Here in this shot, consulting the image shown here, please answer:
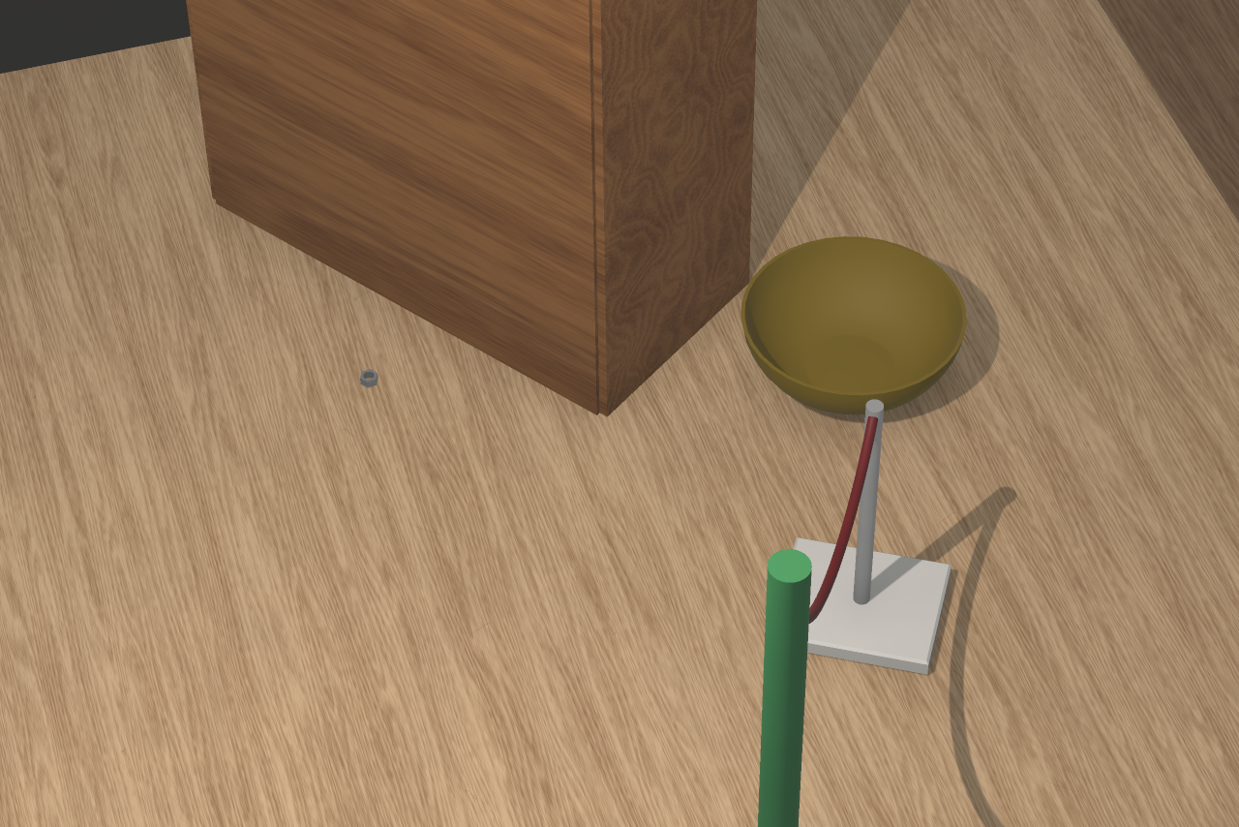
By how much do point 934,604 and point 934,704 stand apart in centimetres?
8.4

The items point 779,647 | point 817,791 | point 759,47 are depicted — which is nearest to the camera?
point 779,647

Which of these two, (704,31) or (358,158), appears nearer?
(704,31)

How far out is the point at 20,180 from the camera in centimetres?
278.8

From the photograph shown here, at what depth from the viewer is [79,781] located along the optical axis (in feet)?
7.710

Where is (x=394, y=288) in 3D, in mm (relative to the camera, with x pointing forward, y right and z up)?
(2669, -183, 102)

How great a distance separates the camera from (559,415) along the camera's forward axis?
2594mm

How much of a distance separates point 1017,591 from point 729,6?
48.7 cm

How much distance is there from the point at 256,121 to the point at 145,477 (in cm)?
31.1

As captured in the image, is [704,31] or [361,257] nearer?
[704,31]

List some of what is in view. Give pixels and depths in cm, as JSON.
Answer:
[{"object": "bowl", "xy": [853, 322], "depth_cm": 265.3}]

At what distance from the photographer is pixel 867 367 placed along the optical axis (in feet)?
8.602

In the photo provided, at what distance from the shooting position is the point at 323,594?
2.469 m

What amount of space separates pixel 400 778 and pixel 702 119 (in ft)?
1.806

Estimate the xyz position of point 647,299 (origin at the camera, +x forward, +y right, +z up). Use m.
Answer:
(2.556, 0.021, 0.088)

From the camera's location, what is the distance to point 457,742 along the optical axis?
2.371 m

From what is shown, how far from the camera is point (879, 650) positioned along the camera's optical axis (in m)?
2.407

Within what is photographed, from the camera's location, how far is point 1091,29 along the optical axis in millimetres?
2913
